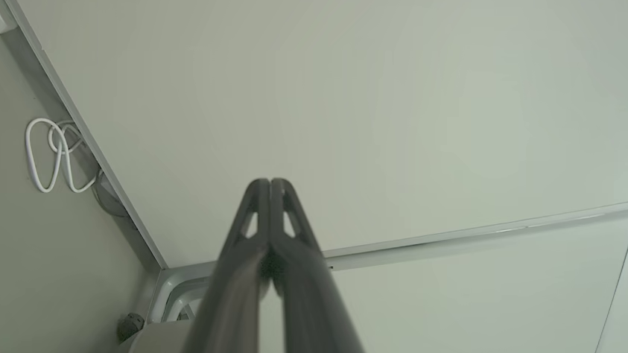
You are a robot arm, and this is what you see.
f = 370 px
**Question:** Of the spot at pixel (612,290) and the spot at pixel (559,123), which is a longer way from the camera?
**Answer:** The spot at pixel (612,290)

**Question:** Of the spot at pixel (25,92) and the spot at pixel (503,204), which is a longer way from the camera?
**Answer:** The spot at pixel (503,204)

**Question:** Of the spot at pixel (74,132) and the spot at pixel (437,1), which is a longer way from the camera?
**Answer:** The spot at pixel (74,132)

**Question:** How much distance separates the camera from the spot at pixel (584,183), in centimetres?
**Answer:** 84.9 cm

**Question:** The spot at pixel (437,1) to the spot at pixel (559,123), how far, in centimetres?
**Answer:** 37.0 cm

